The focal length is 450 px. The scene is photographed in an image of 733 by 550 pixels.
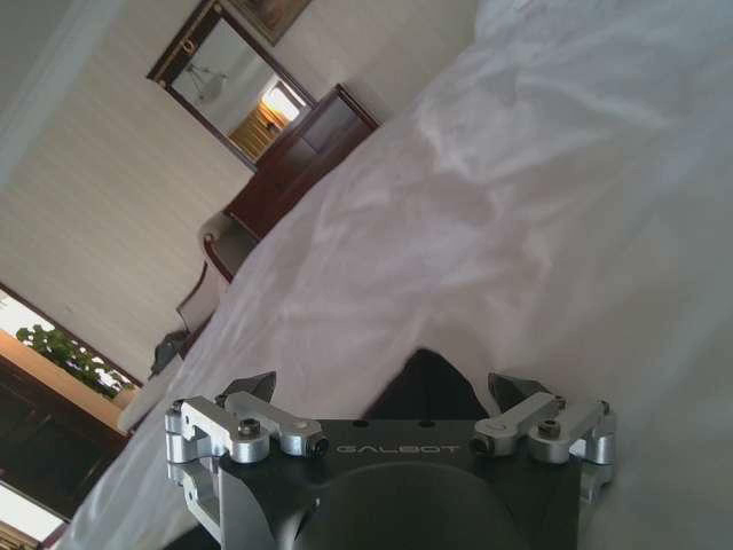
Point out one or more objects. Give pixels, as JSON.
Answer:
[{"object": "black clothes", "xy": [431, 384]}]

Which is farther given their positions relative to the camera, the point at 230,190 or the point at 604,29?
the point at 230,190

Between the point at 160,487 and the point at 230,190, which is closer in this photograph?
the point at 160,487

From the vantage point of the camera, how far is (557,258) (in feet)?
0.764

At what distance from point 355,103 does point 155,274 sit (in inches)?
88.47

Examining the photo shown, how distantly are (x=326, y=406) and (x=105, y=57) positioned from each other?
3749 millimetres

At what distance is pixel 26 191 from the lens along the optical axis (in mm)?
3551

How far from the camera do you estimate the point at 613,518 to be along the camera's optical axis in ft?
0.419

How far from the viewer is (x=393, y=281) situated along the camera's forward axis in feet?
1.254

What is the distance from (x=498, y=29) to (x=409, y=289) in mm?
987

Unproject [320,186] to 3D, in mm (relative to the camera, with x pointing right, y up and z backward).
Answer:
(-123, 275, -1338)

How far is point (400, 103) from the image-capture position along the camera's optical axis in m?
3.201

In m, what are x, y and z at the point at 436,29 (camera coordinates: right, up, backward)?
(0.513, 1.696, -3.031)

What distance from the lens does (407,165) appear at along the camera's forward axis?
24.87 inches

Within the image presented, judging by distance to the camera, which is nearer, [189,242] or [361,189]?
[361,189]

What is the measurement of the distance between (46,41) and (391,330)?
376.6 centimetres

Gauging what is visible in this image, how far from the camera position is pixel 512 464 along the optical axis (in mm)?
120

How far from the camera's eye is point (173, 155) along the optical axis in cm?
341.8
